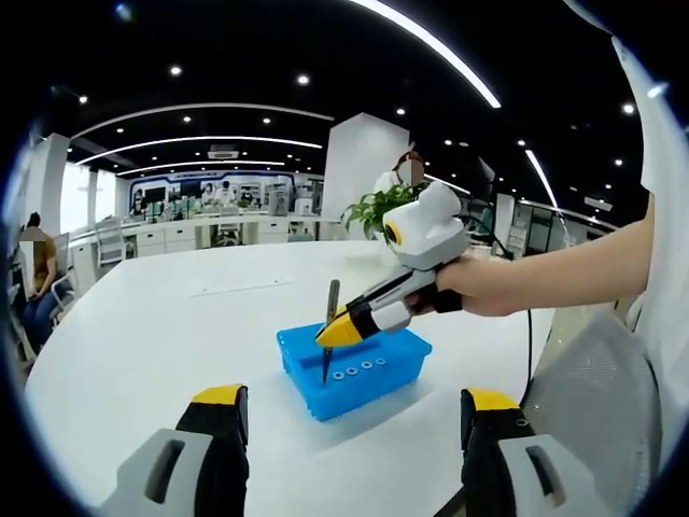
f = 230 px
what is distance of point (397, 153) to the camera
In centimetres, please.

approximately 306.5cm

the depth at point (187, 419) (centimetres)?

approximately 5.7cm

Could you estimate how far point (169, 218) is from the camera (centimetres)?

approximately 353.6cm

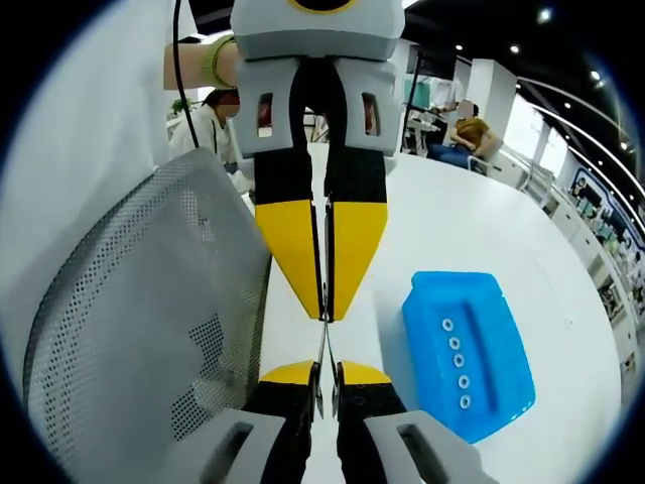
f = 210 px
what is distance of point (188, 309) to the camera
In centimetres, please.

approximately 18.0cm

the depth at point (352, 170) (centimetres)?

approximately 7.4cm

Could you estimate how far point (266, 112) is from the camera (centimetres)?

approximately 7.6cm

